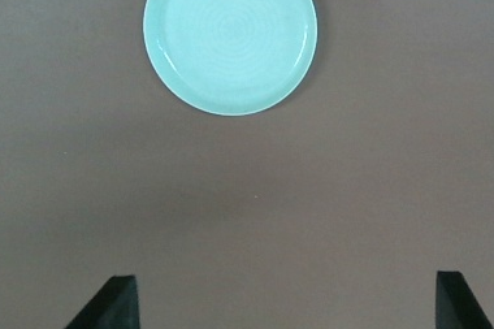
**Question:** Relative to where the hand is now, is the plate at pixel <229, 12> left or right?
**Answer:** left

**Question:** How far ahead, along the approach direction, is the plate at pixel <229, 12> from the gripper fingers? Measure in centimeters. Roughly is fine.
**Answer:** 39cm

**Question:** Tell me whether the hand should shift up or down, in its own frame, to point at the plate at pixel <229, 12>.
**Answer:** up

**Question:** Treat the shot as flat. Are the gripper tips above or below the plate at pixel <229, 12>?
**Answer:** below

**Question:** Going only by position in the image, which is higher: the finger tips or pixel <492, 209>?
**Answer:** pixel <492, 209>

